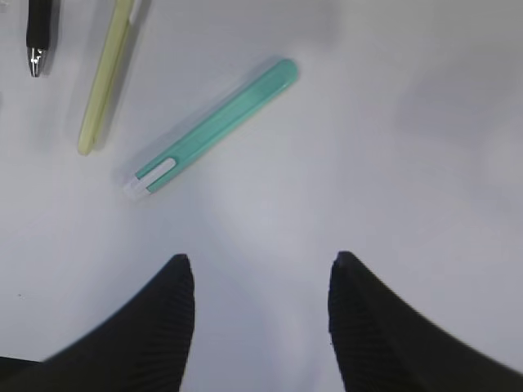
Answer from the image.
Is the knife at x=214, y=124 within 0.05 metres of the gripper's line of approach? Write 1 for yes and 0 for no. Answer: 1
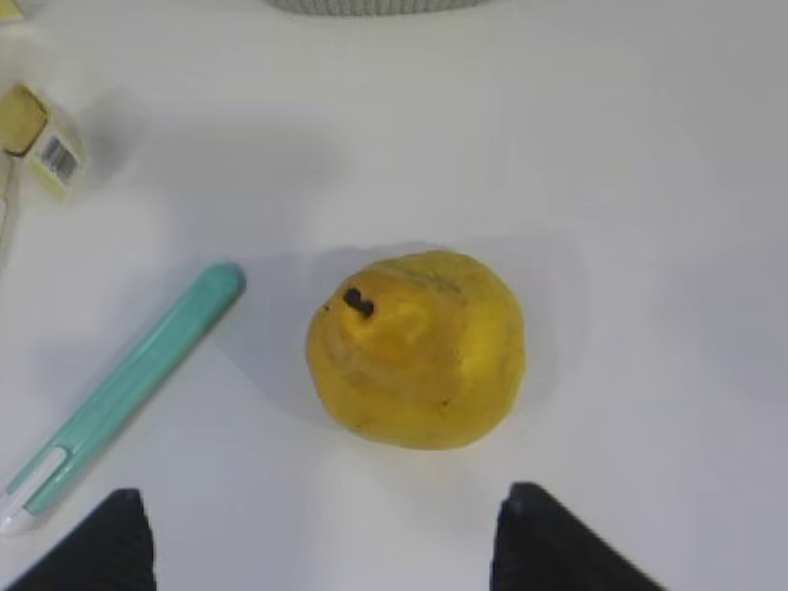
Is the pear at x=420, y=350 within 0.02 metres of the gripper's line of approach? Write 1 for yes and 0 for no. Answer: 0
